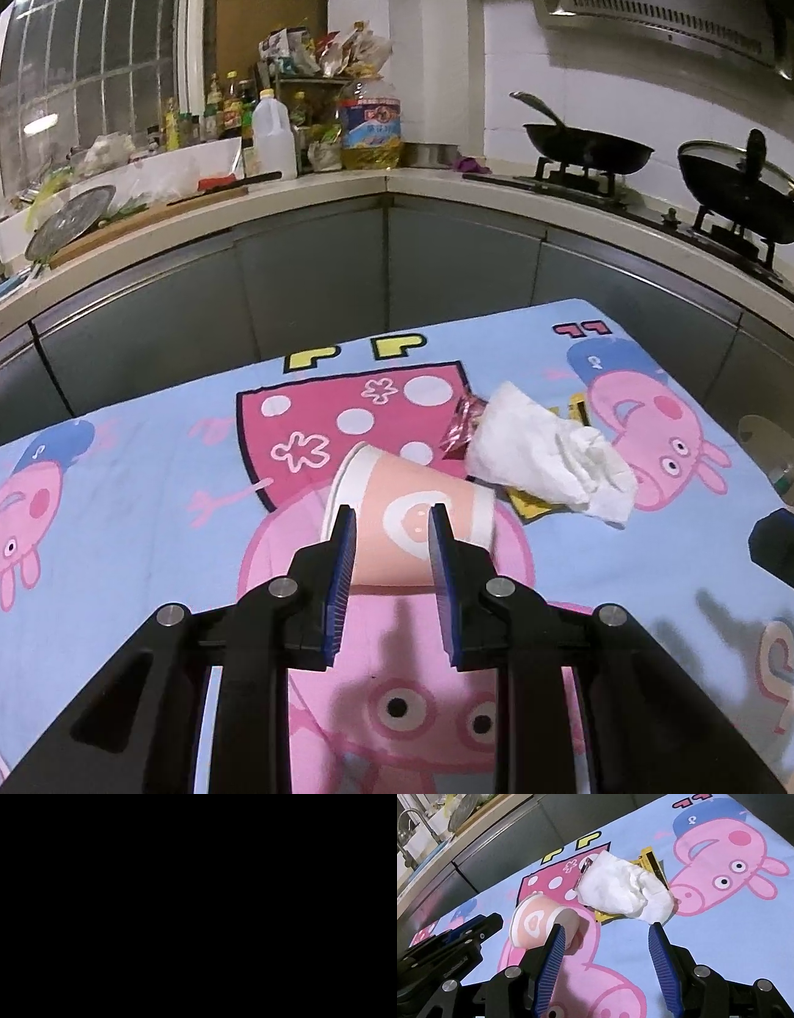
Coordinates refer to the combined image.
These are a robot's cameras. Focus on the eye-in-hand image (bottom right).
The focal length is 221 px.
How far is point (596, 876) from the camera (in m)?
0.293
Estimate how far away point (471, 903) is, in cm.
50.3
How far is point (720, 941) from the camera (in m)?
0.190
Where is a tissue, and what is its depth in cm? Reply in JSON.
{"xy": [625, 889], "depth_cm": 26.6}
